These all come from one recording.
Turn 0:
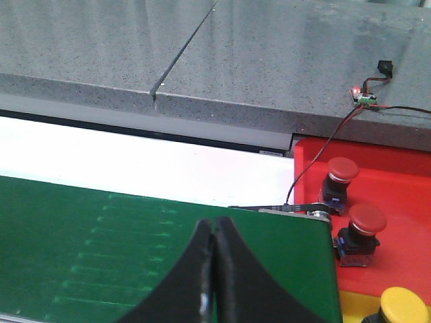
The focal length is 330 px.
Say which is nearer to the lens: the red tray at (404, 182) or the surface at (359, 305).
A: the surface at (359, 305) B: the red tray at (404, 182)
A
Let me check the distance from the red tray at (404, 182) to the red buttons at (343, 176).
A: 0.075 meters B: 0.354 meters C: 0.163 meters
C
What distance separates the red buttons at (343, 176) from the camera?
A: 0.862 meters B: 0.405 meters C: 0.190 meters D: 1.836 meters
B
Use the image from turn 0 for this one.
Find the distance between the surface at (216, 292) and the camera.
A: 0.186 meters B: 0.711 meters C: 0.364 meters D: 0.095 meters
D
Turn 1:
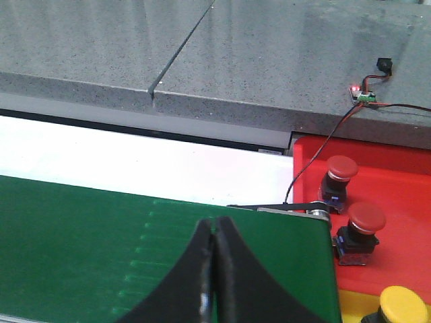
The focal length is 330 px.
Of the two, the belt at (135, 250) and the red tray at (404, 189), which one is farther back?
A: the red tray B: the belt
A
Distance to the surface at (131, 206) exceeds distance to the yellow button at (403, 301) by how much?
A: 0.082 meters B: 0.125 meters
A
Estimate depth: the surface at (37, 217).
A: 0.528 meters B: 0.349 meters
B
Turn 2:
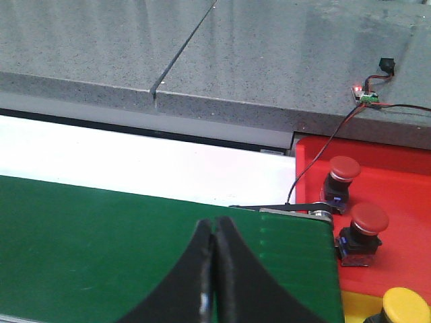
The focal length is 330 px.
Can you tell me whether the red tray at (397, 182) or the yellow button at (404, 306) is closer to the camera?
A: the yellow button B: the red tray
A
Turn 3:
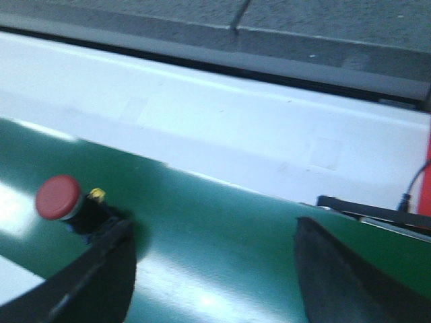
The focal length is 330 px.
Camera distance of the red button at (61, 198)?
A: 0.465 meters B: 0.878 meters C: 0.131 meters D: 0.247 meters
D
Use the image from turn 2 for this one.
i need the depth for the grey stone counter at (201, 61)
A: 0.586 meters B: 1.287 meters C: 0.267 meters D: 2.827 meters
A
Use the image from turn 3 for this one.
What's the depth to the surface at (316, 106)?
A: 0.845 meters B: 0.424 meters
B
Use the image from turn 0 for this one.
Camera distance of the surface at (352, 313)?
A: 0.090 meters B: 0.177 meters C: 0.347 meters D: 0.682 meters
C
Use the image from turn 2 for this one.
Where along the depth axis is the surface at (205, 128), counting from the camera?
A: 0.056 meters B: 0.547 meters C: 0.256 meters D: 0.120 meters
B
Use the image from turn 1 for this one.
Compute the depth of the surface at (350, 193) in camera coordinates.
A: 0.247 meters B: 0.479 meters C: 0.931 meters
B
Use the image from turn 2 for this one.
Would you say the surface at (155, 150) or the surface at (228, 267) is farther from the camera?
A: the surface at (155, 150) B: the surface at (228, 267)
A
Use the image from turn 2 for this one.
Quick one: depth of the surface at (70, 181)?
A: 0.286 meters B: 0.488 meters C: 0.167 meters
B
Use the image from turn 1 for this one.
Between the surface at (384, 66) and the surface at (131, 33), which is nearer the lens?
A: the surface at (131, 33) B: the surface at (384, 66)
B
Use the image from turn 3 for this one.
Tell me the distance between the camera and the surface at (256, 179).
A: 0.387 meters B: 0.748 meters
A
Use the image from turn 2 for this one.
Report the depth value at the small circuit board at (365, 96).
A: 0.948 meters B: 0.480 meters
B
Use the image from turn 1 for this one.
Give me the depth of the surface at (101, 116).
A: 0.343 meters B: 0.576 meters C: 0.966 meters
B
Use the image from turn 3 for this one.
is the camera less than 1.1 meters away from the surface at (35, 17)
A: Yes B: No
A
